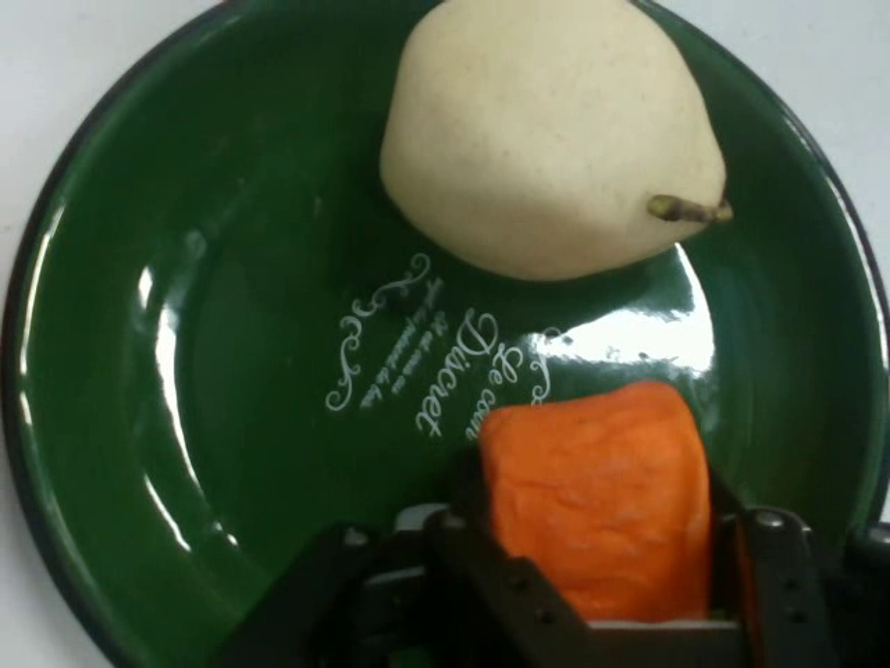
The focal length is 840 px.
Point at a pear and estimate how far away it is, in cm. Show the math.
Position in the image: (543, 132)
Endpoints: (383, 141), (716, 141)
Size in pixels = 716 - 383 = 333 px
Real size ≈ 8.4 cm
Distance = focal length · real size / size in pixels = 840 · 8.4 / 333 = 21.2 cm
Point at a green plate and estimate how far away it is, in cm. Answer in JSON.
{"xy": [210, 418], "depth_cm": 22.6}
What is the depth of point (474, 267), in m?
0.246
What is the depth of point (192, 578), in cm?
20.7
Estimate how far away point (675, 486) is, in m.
0.149
